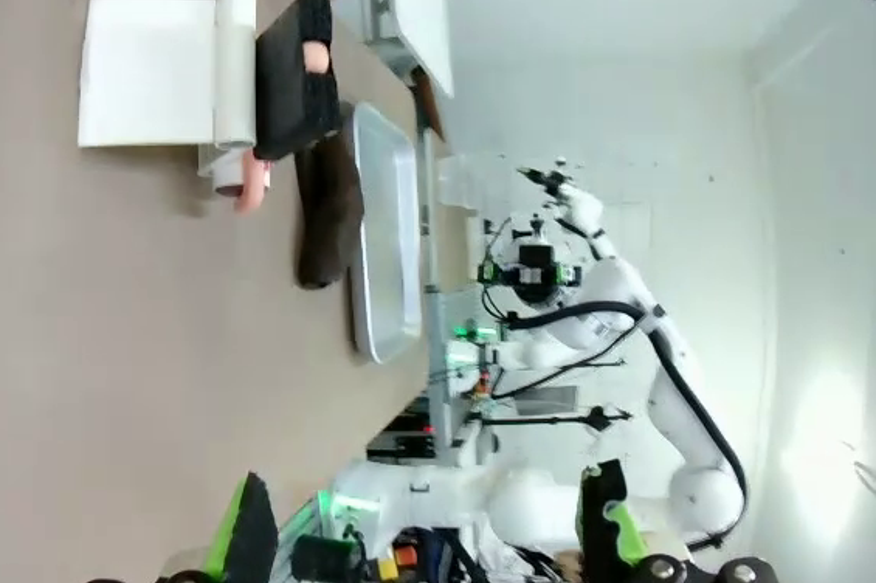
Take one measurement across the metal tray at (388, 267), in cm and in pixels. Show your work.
Real size ≈ 35.4 cm
Edge pixels: (379, 113), (390, 360)
Size in pixels = √((390 − 379)² + (360 − 113)²) = 247 px
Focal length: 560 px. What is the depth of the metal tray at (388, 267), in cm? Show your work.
Depth = focal length × real size ÷ size in pixels = 560 × 35.4 ÷ 247 = 80.3 cm
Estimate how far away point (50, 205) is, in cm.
28.2
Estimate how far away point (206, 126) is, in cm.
32.8
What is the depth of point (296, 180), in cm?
57.3
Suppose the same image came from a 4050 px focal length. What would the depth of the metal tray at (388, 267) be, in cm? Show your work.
Depth = focal length × real size ÷ size in pixels = 4050 × 35.4 ÷ 247 = 580.4 cm
